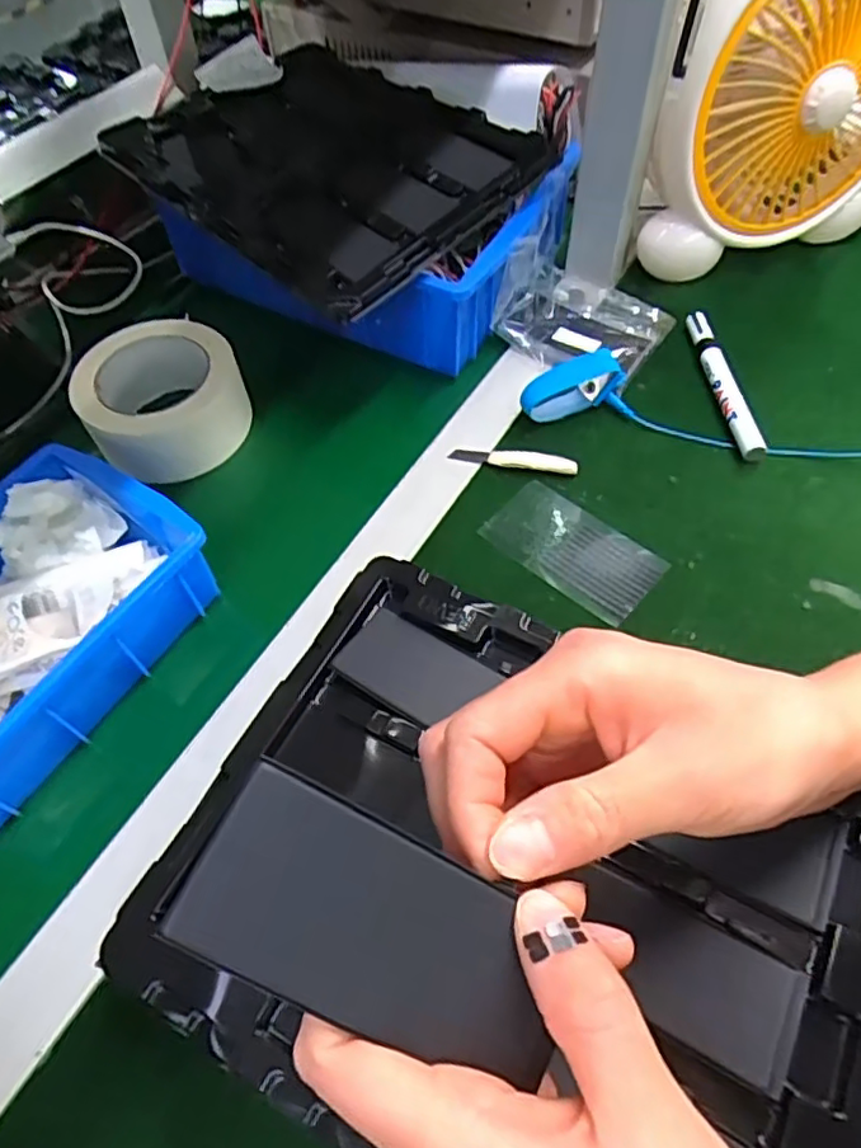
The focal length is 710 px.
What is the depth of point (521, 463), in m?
0.49
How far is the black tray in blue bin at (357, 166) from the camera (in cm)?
52.4
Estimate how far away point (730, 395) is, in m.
0.51
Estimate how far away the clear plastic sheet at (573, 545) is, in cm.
45.4
